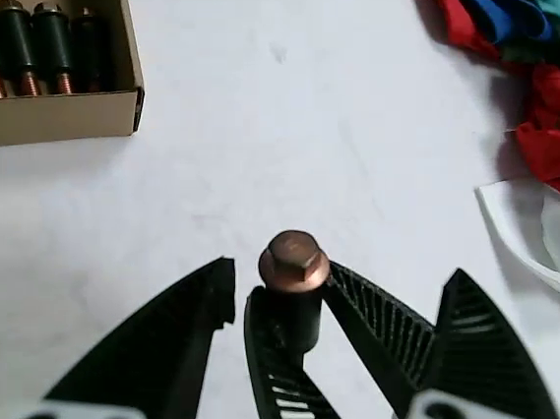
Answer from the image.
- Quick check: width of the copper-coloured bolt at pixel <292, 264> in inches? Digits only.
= 0.8
